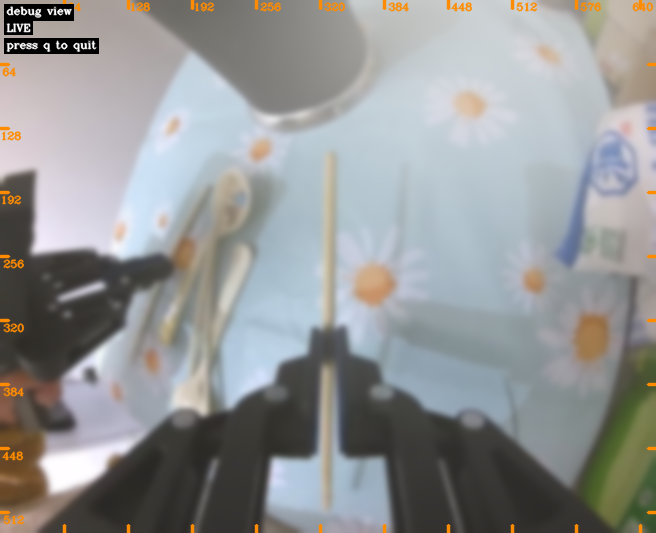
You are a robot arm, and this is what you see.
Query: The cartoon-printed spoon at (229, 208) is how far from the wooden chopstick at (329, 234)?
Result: About 109mm apart.
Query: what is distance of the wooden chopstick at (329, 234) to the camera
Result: Maybe 133mm.
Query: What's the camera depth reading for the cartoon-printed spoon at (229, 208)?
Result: I'd estimate 208mm.
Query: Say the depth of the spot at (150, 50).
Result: I'd say 984mm.
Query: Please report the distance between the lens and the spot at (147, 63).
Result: The depth is 1007mm.
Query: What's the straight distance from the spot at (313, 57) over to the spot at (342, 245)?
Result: ~119mm
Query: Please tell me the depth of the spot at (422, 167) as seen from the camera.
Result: 162mm or so.
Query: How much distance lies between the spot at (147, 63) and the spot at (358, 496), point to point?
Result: Straight line: 1731mm.
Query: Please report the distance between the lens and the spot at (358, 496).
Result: It's roughly 145mm from the lens.
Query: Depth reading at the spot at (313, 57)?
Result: Approximately 145mm.
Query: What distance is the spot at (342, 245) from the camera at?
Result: Approximately 174mm.
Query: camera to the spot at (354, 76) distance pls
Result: Somewhere near 175mm.
